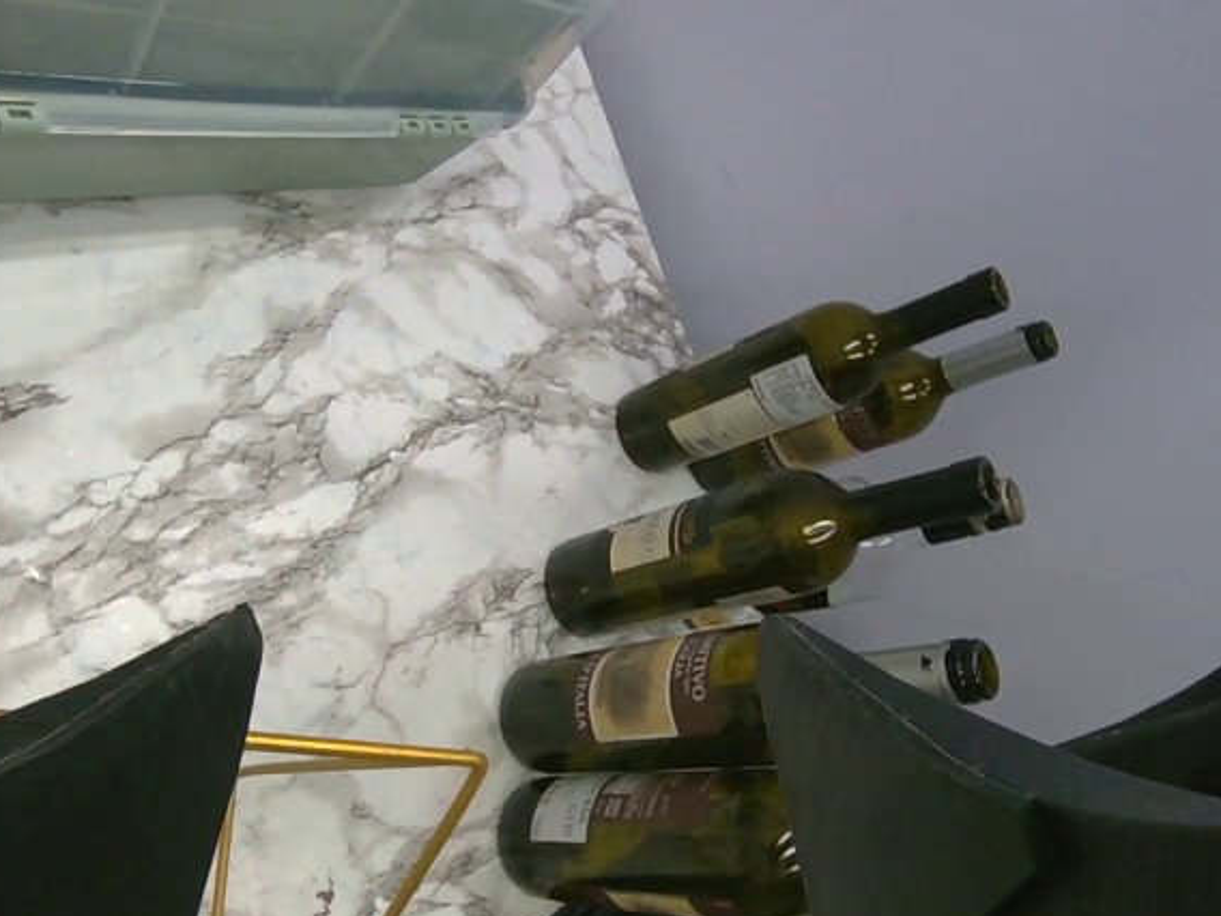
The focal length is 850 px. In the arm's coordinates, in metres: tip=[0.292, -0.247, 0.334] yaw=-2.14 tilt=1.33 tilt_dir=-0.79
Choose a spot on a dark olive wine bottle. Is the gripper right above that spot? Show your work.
Dark olive wine bottle: pixel (697, 848)
Spot straight below the gripper: (39, 763)
Offset right in the picture ≈ 0.261 m
Offset up in the picture ≈ -0.033 m
Picture right, in the arm's axes = (cos(yaw), sin(yaw)) = (cos(-2.14), sin(-2.14)) = (-0.539, -0.842)
Picture up, in the arm's axes = (-sin(yaw), cos(yaw)) = (0.842, -0.539)
Move = offset right × picture right + offset up × picture up = 0.261 × (-0.539, -0.842) + (-0.033) × (0.842, -0.539) = (-0.168, -0.202) m
Target = tip + move = (0.292, -0.247) + (-0.168, -0.202) = (0.124, -0.449) m
Length of the move = √((-0.168)² + (-0.202)²) = 0.263 m
Lined up (within 0.02 m)? 0.263 ≥ 0.02, so no
